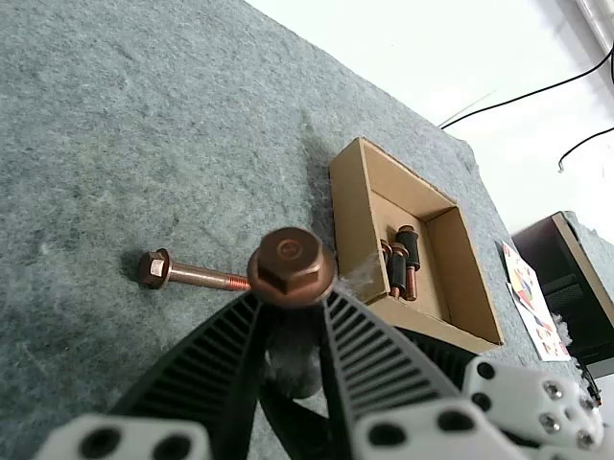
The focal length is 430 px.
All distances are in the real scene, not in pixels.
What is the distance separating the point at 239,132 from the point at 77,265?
0.535 feet

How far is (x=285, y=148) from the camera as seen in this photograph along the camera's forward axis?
0.349 m

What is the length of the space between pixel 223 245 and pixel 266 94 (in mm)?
174

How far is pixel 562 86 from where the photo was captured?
681 millimetres

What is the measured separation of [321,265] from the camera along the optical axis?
9.8 centimetres

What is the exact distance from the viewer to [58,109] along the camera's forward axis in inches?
8.73

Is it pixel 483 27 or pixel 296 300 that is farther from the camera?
pixel 483 27

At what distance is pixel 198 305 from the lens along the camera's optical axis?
0.723 feet

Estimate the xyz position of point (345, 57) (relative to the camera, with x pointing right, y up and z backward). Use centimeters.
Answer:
(4.8, 21.2, -52.9)

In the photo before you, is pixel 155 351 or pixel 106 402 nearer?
pixel 106 402

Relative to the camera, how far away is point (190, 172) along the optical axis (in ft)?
0.862

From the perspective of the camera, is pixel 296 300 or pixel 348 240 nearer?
pixel 296 300

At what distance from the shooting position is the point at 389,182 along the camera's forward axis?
40.6 centimetres

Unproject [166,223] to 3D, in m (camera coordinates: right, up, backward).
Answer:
(-0.075, 0.004, -0.232)

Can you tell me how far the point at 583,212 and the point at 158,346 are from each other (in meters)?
1.228

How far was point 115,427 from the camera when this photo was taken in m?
0.073

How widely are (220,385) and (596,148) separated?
0.999 meters
